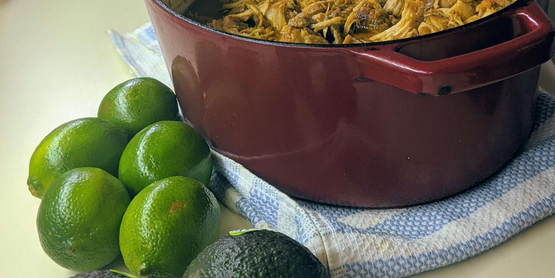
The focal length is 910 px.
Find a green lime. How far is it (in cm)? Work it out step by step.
Pixel: (82, 218)
Opposite edges: (70, 268), (95, 168)
Span in pixels = √((95 − 70)² + (268 − 168)²) = 103 px
Real span ≈ 5.7 cm
Distance from the camera = focal length × real span / span in pixels = 910 × 5.7 / 103 = 50.4 cm
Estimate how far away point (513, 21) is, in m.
0.470
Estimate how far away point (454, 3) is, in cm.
53.5
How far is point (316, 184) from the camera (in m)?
0.528
